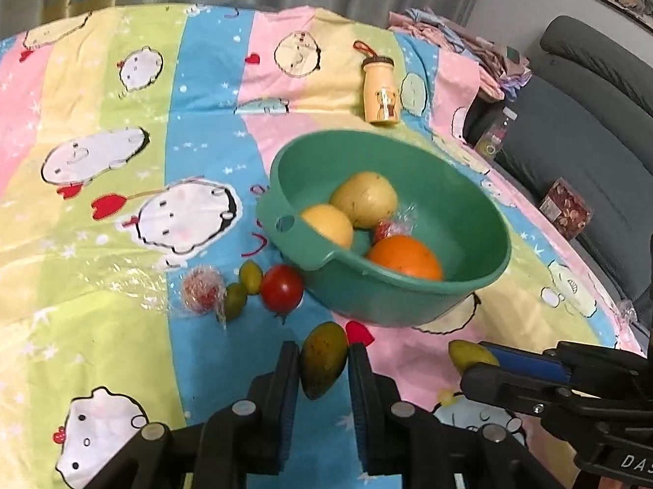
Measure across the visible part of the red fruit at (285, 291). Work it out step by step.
Physical size ≈ 3.1 cm
Edge pixels: (262, 279), (301, 299)
Size in the image = √((301 − 262)² + (299 − 279)²) = 44 px
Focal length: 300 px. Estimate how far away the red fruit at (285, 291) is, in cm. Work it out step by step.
Depth = focal length × physical size / size in the image = 300 × 3.1 / 44 = 21.1 cm
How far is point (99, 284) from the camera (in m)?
0.19
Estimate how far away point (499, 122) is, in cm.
62.8
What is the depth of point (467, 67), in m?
0.56
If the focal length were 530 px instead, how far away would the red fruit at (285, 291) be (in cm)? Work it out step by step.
Depth = focal length × physical size / size in the image = 530 × 3.1 / 44 = 37.3 cm
